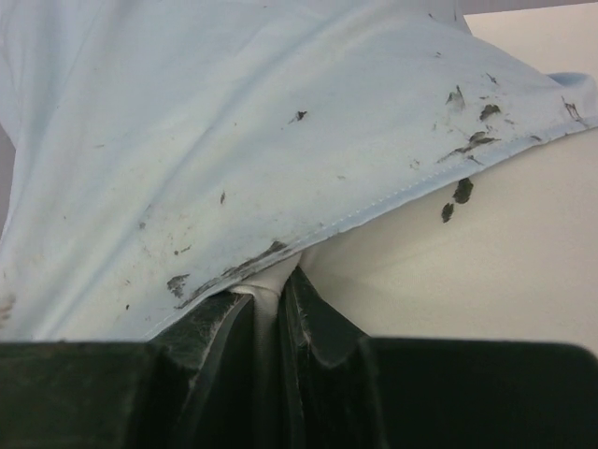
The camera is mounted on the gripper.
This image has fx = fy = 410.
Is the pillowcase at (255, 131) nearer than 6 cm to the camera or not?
No.

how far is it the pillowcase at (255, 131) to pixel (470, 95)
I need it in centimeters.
9.3 cm.

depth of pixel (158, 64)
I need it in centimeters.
17.0 cm.

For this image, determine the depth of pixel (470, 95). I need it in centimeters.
17.2 cm.

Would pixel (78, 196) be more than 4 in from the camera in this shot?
Yes.

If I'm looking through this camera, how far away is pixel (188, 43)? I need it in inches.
6.7 in.

